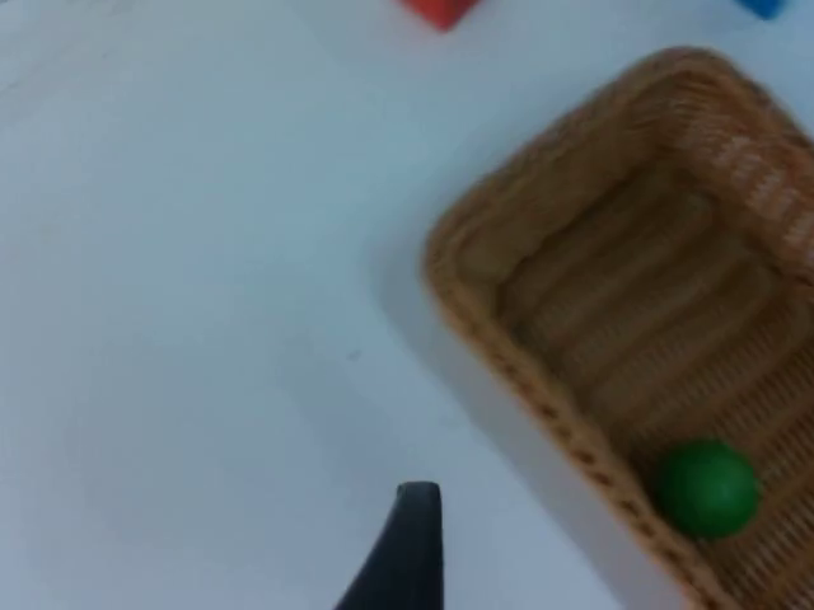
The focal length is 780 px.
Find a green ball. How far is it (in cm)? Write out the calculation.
Position in the image: (707, 494)
Opposite edges: (706, 440), (706, 538)
Span in pixels = 538 - 440 = 98 px
True span ~ 4.2 cm
Distance = focal length * true span / span in pixels = 780 * 4.2 / 98 = 33.4 cm
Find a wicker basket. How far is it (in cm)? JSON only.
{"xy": [626, 272], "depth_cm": 40.3}
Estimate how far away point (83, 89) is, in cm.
46.5
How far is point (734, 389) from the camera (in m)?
0.385
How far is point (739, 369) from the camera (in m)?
0.387
